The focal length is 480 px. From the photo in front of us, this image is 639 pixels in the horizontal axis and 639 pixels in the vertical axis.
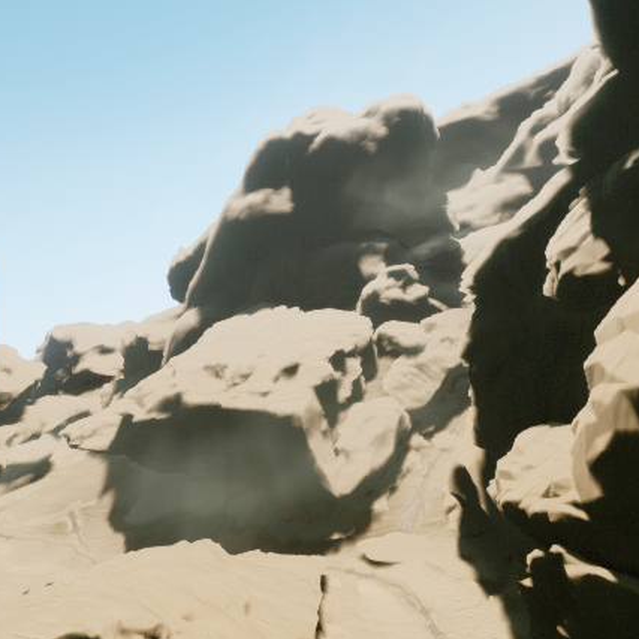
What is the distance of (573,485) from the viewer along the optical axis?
16830 millimetres

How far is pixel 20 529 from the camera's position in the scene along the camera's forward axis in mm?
62810

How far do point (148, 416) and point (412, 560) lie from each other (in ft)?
94.1

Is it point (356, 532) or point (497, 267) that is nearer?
point (497, 267)

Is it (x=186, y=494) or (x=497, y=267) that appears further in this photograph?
(x=186, y=494)

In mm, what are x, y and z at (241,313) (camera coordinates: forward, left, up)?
(68944, 11613, 765)

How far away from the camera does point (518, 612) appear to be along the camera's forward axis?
26.8 metres

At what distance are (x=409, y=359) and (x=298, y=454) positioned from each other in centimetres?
1717

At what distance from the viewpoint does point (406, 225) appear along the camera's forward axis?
80619 millimetres

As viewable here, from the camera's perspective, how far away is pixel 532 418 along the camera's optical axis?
25766 millimetres

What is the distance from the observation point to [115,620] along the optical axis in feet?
53.5

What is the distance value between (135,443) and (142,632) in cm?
3575

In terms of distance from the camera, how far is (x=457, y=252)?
77.4 metres

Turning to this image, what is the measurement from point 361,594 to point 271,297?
51.0 meters

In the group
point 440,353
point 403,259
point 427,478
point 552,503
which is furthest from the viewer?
point 403,259

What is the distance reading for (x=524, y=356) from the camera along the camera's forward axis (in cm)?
2634

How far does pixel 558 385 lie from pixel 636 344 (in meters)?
9.82

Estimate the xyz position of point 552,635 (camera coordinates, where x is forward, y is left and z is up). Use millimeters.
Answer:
(16857, -7788, -10721)

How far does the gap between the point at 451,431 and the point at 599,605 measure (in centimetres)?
3234

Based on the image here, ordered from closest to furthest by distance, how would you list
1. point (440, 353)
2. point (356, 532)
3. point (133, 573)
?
point (133, 573), point (356, 532), point (440, 353)

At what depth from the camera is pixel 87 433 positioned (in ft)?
168

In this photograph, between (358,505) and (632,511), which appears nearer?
(632,511)

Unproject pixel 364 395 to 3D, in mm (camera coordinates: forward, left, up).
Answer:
(49059, -4292, -7820)
